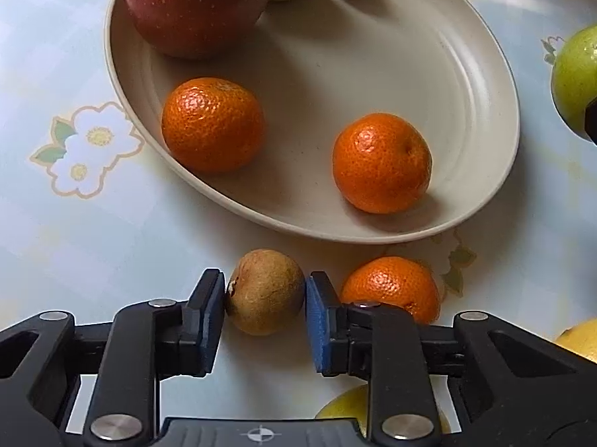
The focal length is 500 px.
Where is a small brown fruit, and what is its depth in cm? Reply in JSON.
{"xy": [265, 288], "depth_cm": 14.5}
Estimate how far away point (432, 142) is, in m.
0.22
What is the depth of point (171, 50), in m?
0.19
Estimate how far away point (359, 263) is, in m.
0.19
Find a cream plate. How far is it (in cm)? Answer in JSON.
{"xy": [404, 47], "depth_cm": 25.2}
